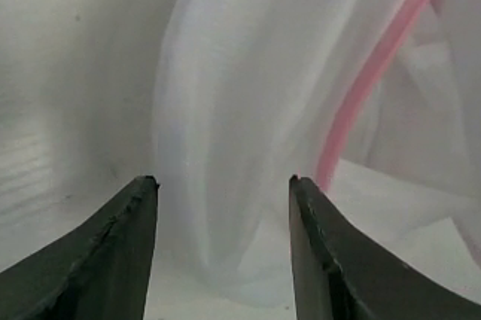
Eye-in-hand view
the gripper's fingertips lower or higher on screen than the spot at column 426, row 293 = higher
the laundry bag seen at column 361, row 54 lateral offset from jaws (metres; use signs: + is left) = -0.039
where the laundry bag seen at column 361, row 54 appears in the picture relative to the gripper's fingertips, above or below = above
